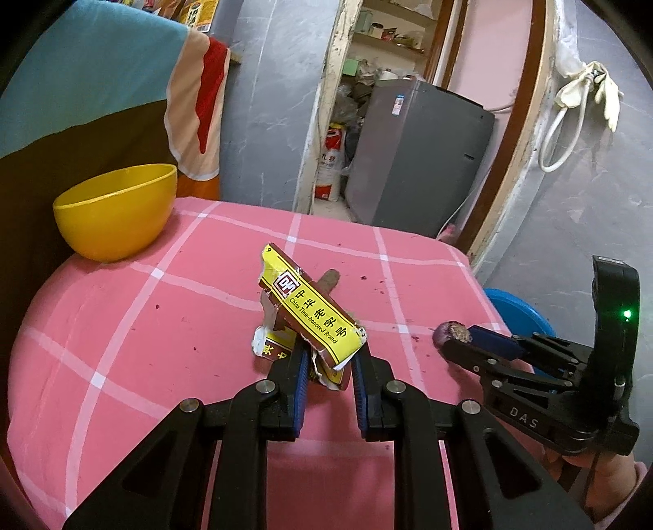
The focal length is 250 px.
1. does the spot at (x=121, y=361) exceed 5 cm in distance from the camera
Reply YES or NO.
YES.
